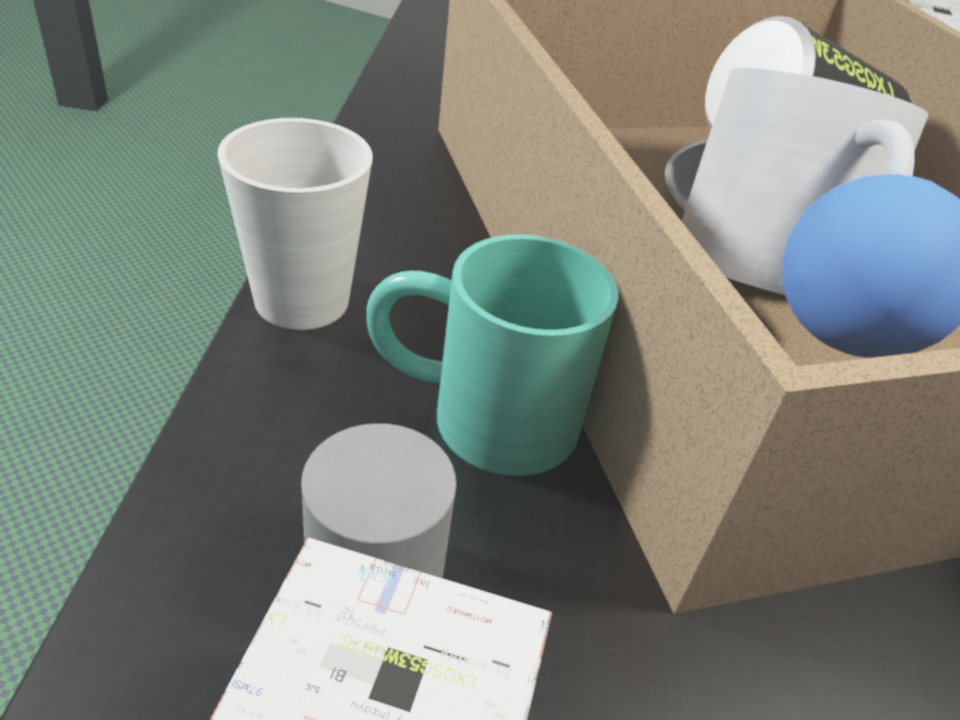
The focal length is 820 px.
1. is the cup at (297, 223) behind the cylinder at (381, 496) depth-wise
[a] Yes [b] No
a
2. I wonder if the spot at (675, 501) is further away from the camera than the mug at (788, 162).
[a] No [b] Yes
a
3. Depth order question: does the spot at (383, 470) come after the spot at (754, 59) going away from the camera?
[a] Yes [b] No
b
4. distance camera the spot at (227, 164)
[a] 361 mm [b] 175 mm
a
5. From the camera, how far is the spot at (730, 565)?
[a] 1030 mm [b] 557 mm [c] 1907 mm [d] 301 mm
d
